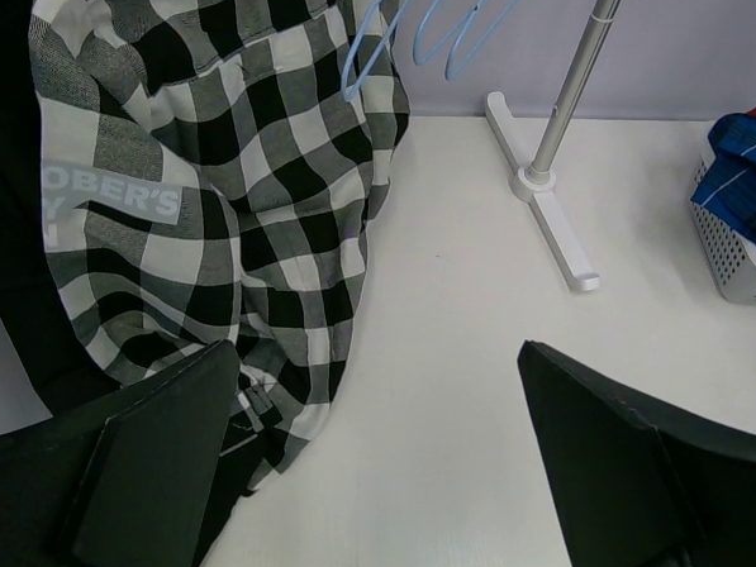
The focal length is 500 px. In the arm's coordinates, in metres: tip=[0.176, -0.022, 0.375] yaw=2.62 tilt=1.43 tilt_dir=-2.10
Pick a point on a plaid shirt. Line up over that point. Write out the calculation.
Plaid shirt: pixel (175, 94)
Where the gripper would land: (354, 524)
Gap right in the image: about -0.140 m
Gap up in the image: about 0.233 m
Image right, in the arm's axes = (cos(yaw), sin(yaw)) = (cos(2.62), sin(2.62)) = (-0.867, 0.498)
Image up, in the arm's axes = (-sin(yaw), cos(yaw)) = (-0.498, -0.867)
Move = gap right * image right + gap up * image up = -0.140 * (-0.867, 0.498) + 0.233 * (-0.498, -0.867) = (0.005, -0.272) m
Target = tip + move = (0.176, -0.022) + (0.005, -0.272) = (0.181, -0.294) m
Length of the move = sqrt(0.005^2 + (-0.272)^2) = 0.272 m
Lined up to begin with (within 0.02 m)? 0.272 >= 0.02, so no
